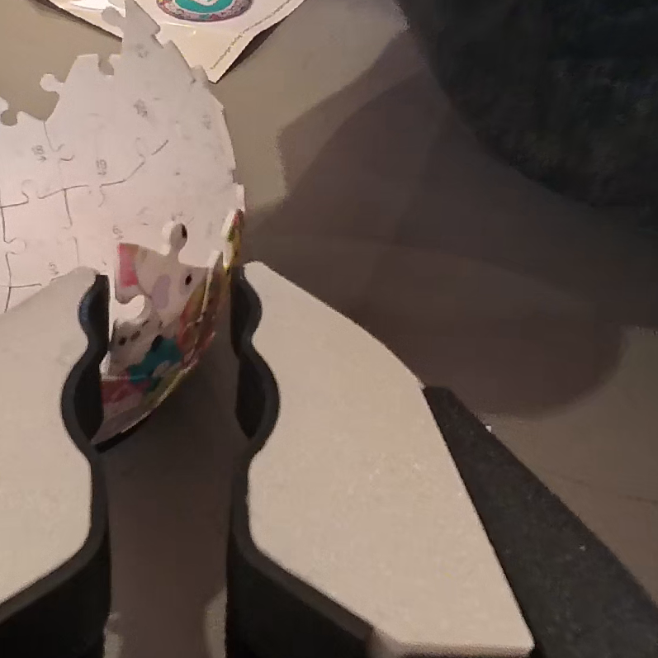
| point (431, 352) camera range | 23.0 centimeters |
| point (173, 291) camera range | 13.4 centimeters |
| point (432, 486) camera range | 8.4 centimeters |
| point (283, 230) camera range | 24.7 centimeters |
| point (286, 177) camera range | 26.1 centimeters |
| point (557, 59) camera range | 20.0 centimeters |
